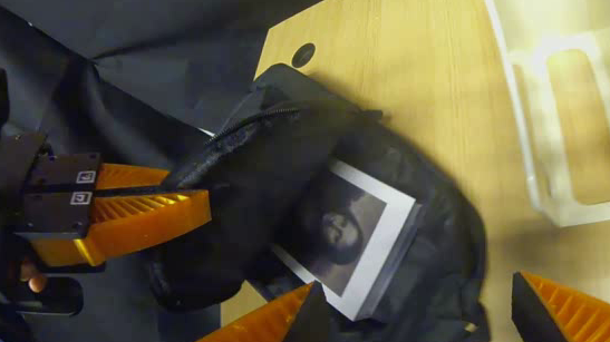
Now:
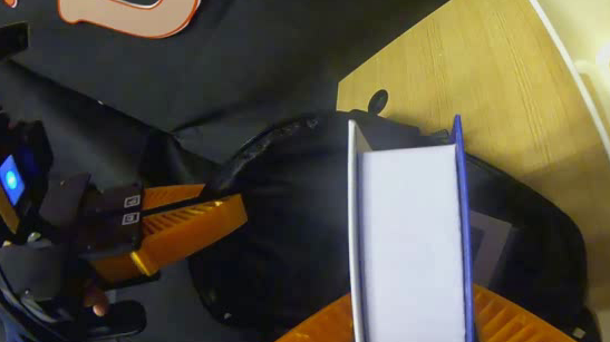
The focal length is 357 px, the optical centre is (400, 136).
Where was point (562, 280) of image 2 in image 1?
[460, 272]
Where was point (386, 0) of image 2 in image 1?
out of view
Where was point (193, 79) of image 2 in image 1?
[124, 11]
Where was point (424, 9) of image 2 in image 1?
out of view
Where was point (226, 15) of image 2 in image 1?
out of view
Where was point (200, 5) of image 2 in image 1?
out of view
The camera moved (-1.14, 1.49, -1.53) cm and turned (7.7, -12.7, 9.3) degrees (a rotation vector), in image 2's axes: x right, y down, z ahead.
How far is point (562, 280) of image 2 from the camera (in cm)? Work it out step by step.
In image 1: (460, 272)
Lens distortion: too large to triangulate
Estimated depth ≈ 30.1 cm
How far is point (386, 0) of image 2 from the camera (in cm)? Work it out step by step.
In image 1: out of view, so can't triangulate
Estimated depth ≈ 59.3 cm
